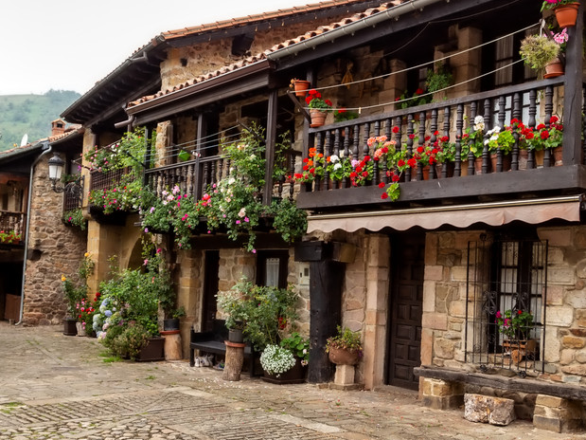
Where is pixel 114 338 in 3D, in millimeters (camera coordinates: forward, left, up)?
(12594, 3250, -2144)

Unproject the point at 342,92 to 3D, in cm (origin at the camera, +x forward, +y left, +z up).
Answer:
(1014, -71, 183)

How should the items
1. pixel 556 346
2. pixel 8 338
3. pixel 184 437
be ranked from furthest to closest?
pixel 8 338
pixel 556 346
pixel 184 437

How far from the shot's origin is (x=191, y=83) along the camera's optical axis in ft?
39.1

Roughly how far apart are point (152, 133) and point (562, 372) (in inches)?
397

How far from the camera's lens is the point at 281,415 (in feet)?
24.3

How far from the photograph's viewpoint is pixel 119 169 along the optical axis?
51.7 ft

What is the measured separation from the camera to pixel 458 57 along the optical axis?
8684 millimetres

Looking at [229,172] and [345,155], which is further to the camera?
[229,172]

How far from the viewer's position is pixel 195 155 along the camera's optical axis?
466 inches

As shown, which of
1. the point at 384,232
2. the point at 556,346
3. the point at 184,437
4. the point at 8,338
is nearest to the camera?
the point at 184,437

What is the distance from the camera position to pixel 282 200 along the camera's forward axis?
9.93 m

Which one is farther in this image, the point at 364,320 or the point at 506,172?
the point at 364,320

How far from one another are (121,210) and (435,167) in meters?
9.93

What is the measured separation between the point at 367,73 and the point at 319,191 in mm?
2018

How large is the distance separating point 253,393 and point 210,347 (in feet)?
7.92

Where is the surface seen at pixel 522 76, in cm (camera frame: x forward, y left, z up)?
(826, -268, 168)

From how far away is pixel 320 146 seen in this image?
9.19 metres

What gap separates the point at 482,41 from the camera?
861 centimetres

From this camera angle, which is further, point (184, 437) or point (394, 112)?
point (394, 112)

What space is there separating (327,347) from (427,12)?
4586 mm

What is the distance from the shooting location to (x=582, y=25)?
6466mm

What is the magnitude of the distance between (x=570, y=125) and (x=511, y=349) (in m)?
2.71
